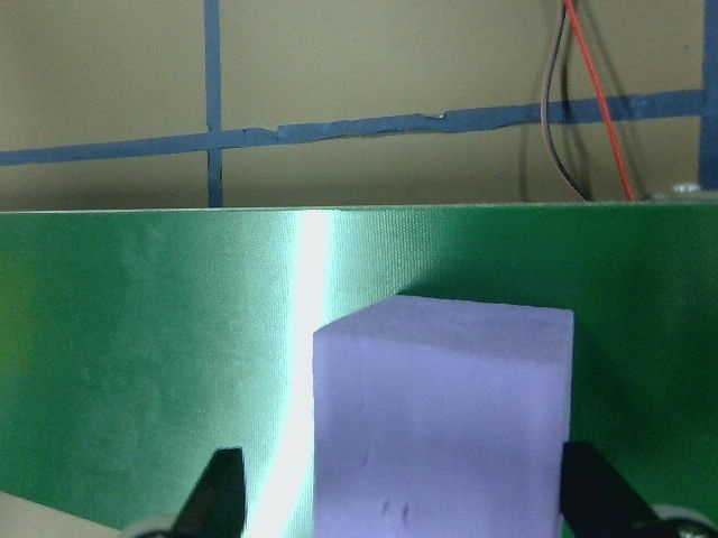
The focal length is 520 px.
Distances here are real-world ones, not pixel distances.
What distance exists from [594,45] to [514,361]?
6.25 inches

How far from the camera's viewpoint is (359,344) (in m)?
0.129

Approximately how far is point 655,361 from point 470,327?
5.9cm

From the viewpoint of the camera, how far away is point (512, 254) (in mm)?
164

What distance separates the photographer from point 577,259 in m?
0.156

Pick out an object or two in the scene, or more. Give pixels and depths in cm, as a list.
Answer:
- block (442,414): 12.3 cm

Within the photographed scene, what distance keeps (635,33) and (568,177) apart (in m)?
0.063

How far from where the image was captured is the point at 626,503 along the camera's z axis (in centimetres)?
11.3

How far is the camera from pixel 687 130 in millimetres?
200

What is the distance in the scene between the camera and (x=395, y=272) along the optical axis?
7.07 inches

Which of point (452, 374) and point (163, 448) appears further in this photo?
point (163, 448)

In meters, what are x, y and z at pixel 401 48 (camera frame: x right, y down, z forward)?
(0.018, -0.103, 0.242)

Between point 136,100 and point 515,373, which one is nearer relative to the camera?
point 515,373

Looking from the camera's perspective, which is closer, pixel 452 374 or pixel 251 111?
pixel 452 374

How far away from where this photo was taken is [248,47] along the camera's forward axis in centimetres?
27.5

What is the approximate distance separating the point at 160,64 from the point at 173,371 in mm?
183

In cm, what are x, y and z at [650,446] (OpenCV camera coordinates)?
(8.5, 5.3, 15.4)

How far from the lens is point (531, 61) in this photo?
220 mm
